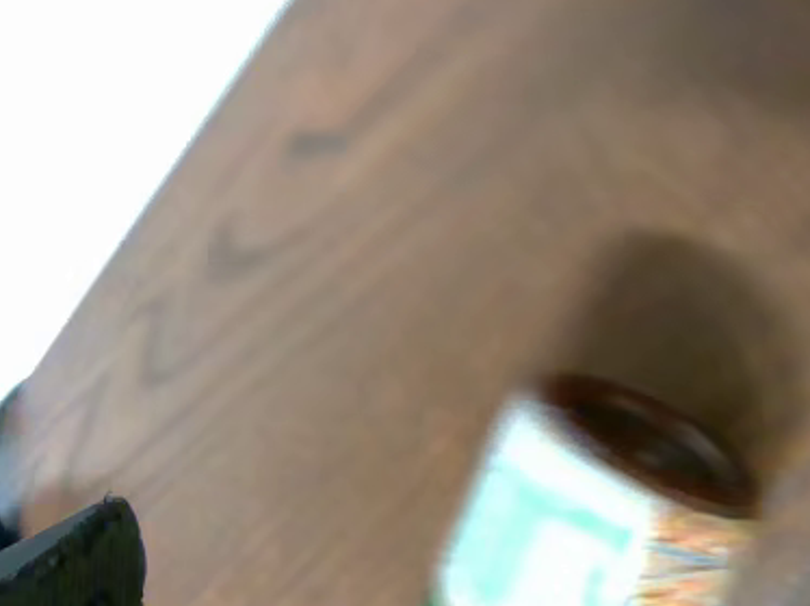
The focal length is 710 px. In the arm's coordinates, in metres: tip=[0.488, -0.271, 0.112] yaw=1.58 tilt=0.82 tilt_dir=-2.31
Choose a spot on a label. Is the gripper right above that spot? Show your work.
Label: pixel (583, 574)
Where the gripper would land: (677, 491)
Error right in the image ≈ -0.018 m
Error up in the image ≈ -0.019 m
Image right, in the arm's axes = (cos(yaw), sin(yaw)) = (cos(1.58), sin(1.58)) = (-0.009, 1.000)
Image up, in the arm's axes = (-sin(yaw), cos(yaw)) = (-1.000, -0.009)
Move = error right × image right + error up × image up = -0.018 × (-0.009, 1.000) + (-0.019) × (-1.000, -0.009) = (0.019, -0.018) m
Goal = tip + move = (0.488, -0.271) + (0.019, -0.018) = (0.507, -0.289) m
Length of the move = √(0.019² + (-0.018)²) = 0.026 m
Lined up (within 0.02 m)? 0.026 ≥ 0.02, so no
